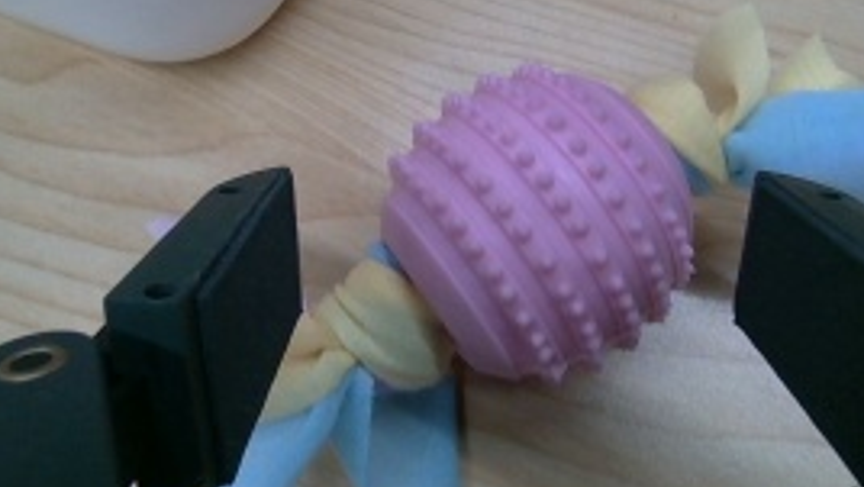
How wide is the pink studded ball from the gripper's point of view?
48 mm.
